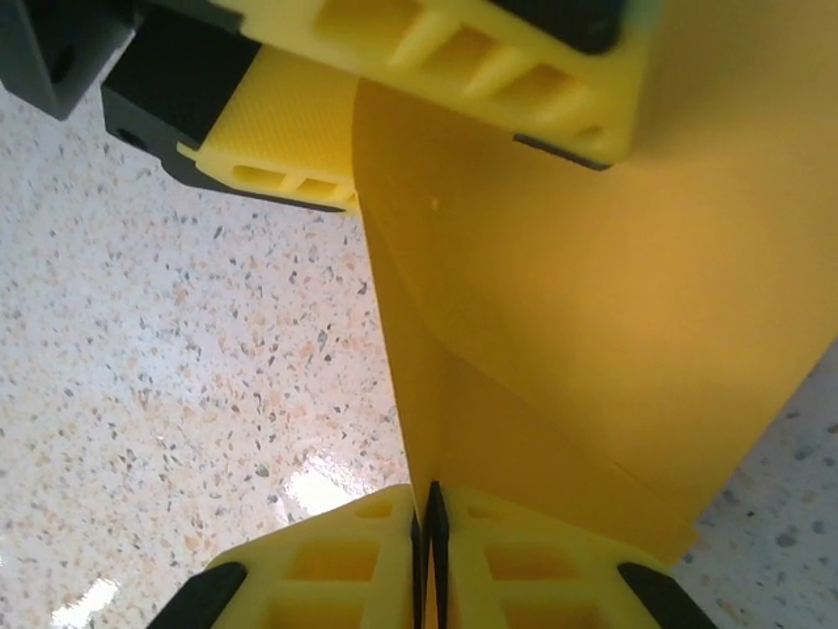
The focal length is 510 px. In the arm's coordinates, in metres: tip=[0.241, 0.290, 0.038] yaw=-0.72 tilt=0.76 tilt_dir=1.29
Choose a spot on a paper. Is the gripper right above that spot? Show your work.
Paper: pixel (563, 328)
Where the gripper would land: (476, 491)
Error right in the image ≈ 0.023 m
Error up in the image ≈ 0.036 m
Image right, in the arm's axes = (cos(yaw), sin(yaw)) = (cos(-0.72), sin(-0.72)) = (0.752, -0.659)
Image up, in the arm's axes = (-sin(yaw), cos(yaw)) = (0.659, 0.752)
Move = error right * image right + error up * image up = 0.023 * (0.752, -0.659) + 0.036 * (0.659, 0.752) = (0.041, 0.012) m
Goal = tip + move = (0.241, 0.290) + (0.041, 0.012) = (0.282, 0.302) m
Length of the move = sqrt(0.041^2 + 0.012^2) = 0.043 m
Lined up (within 0.02 m)? 0.043 >= 0.02, so no
